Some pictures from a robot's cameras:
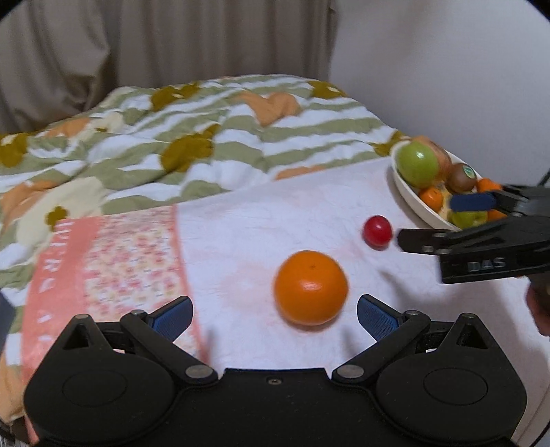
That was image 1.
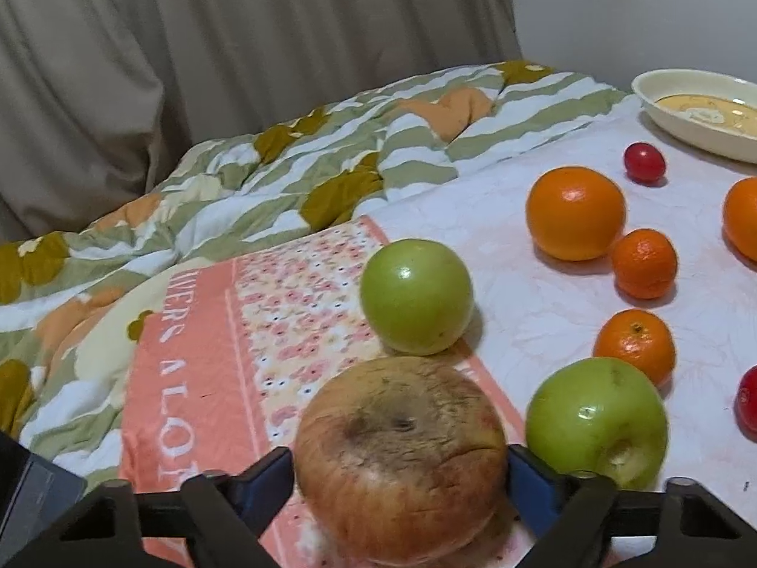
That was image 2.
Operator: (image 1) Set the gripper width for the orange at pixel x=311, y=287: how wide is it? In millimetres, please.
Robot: Around 57 mm.
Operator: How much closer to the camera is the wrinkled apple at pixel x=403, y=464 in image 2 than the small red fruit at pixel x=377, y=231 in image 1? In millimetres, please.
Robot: 125 mm.
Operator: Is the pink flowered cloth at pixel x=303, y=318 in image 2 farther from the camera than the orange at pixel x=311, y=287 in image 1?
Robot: Yes.
